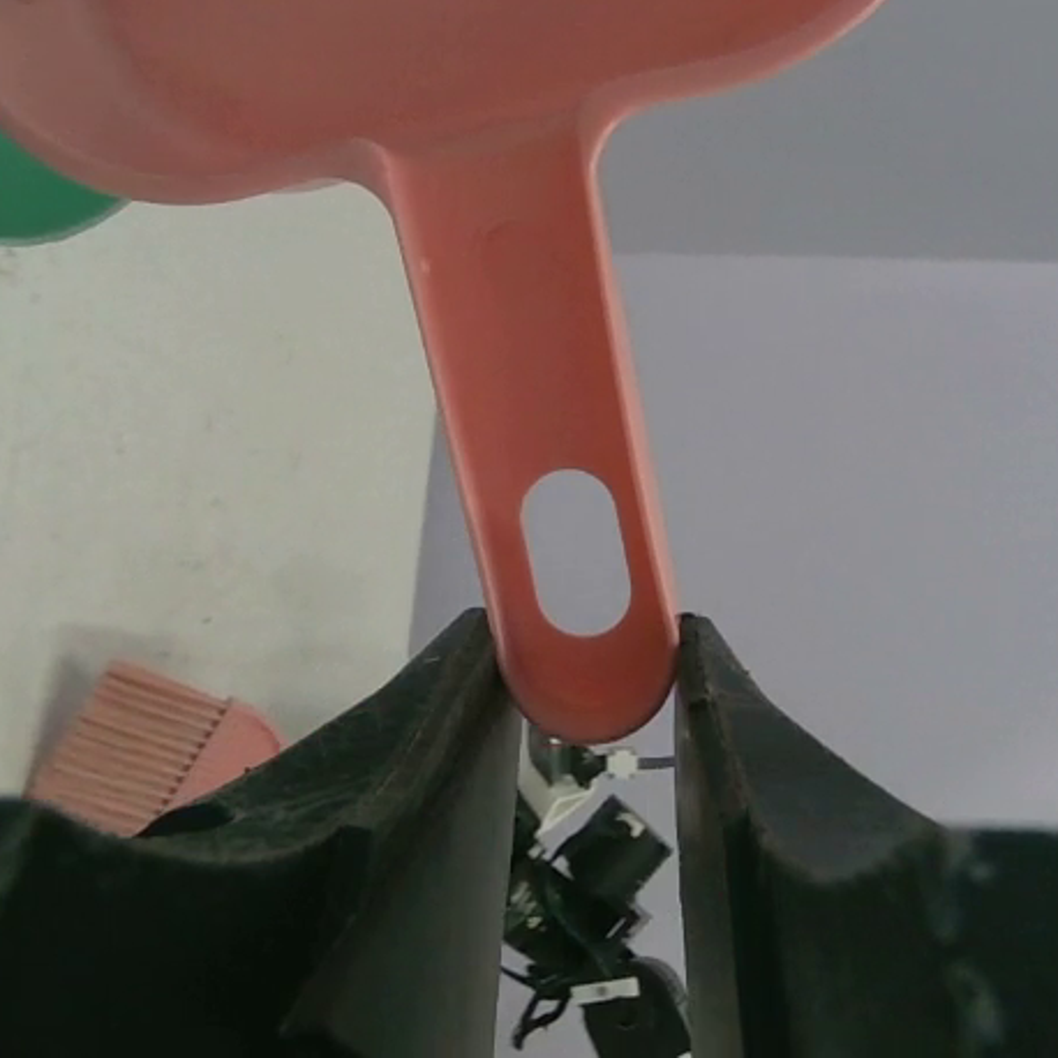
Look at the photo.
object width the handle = 2.4 cm
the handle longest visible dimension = 7.8 cm
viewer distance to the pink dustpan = 13.7 cm
